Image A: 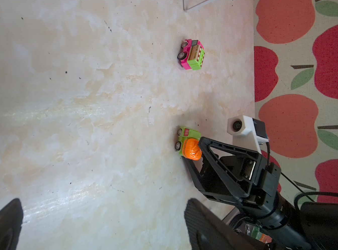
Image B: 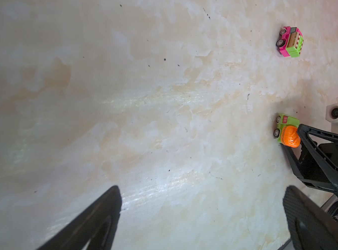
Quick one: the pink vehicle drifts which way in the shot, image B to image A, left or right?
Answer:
Left.
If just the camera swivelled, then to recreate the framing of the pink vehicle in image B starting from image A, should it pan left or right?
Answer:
Left.
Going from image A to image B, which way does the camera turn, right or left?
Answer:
Left.
